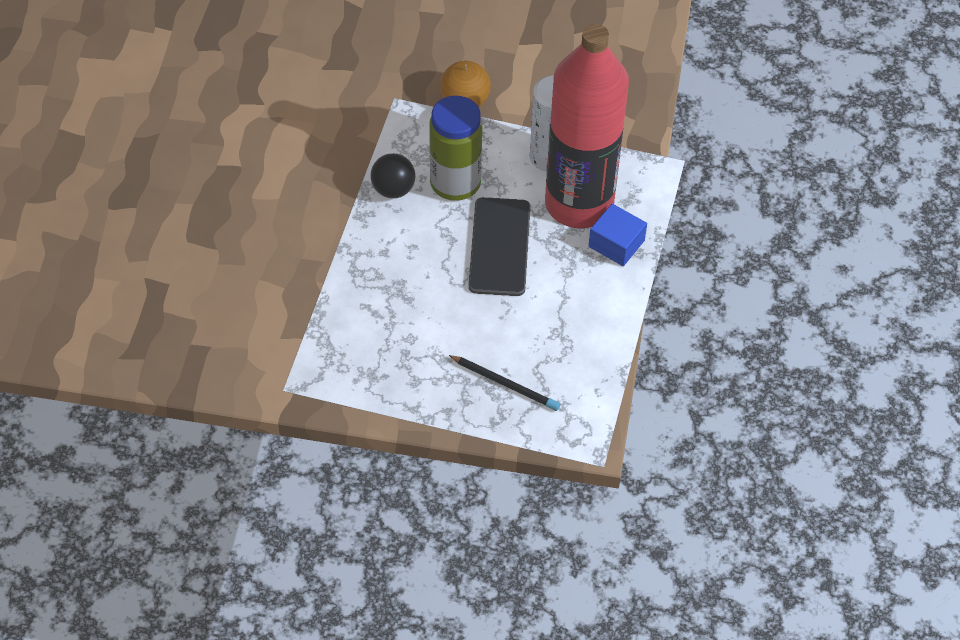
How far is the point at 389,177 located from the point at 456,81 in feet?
0.57

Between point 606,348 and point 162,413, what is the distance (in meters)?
0.53

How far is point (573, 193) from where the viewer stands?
235.1cm

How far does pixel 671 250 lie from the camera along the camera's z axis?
317.2cm

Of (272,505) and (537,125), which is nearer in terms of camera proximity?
(537,125)

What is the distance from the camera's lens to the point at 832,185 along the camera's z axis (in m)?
3.25

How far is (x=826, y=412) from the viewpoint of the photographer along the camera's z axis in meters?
3.00

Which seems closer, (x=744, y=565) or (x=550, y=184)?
(x=550, y=184)

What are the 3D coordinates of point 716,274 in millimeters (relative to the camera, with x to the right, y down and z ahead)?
(387, -75, 3146)

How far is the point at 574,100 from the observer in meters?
2.21

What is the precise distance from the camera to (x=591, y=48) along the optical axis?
2.17 meters

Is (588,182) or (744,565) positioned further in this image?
(744,565)

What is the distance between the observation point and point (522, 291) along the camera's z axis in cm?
234.4

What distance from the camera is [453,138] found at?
2323mm

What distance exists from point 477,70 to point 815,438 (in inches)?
34.79

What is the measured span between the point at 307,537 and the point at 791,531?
2.381 ft

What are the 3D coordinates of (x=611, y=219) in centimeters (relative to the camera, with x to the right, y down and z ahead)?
(16.2, -12.4, 236.7)

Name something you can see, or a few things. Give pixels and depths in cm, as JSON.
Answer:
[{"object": "ball", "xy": [392, 175], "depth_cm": 238.5}, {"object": "bottle", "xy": [585, 131], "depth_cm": 225.0}]
